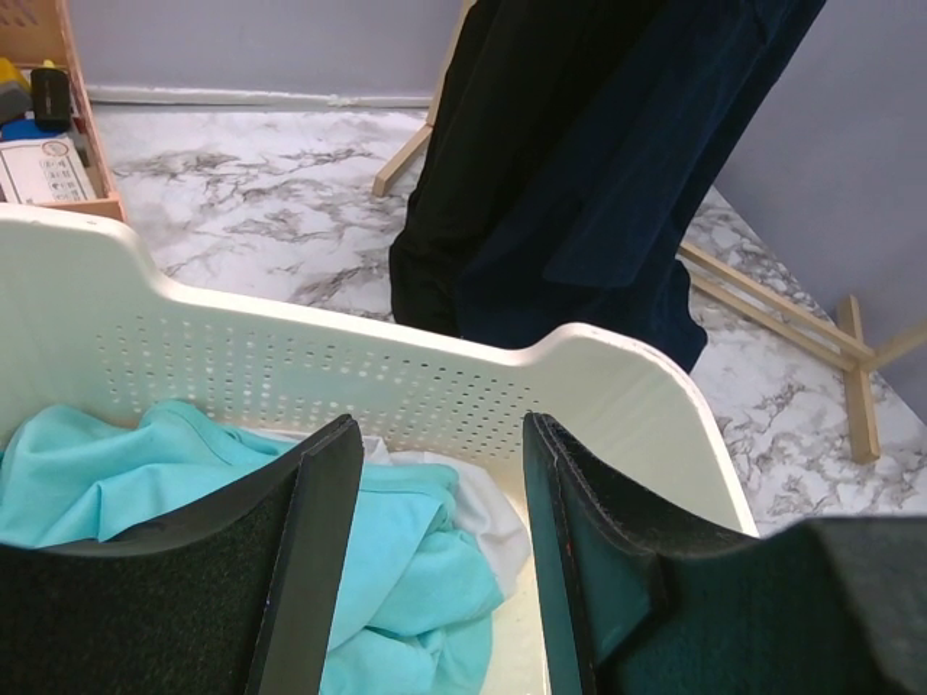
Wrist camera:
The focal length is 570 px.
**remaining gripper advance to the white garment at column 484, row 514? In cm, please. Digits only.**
7.9

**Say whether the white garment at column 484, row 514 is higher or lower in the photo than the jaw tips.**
lower

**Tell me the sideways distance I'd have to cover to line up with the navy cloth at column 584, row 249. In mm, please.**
88 right

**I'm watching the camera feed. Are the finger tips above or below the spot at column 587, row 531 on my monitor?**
above

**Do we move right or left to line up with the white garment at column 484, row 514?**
right

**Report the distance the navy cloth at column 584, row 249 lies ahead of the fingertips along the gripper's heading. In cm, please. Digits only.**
21.9

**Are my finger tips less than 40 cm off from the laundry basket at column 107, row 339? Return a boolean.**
true

